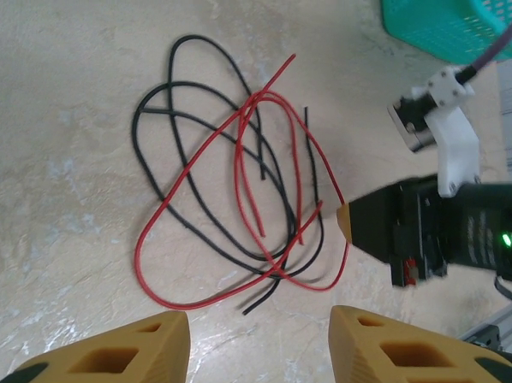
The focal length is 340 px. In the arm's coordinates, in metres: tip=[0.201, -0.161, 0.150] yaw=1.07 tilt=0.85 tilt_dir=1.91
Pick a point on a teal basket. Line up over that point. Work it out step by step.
Teal basket: at (454, 29)
Where the gripper would land: (119, 281)
Error right in the image ~ 0.313 m
Error up in the image ~ 0.259 m
Image right, in the arm's axes = (cos(yaw), sin(yaw)) = (cos(1.07), sin(1.07)) = (0.480, 0.877)
Image up, in the arm's axes = (-sin(yaw), cos(yaw)) = (-0.877, 0.480)
Move = error right * image right + error up * image up = 0.313 * (0.480, 0.877) + 0.259 * (-0.877, 0.480) = (-0.077, 0.399) m
Goal = tip + move = (0.201, -0.161) + (-0.077, 0.399) = (0.124, 0.238) m
Length of the move = sqrt((-0.077)**2 + 0.399**2) = 0.406 m
Lined up before moving (within 0.02 m)? 0.406 >= 0.02, so no
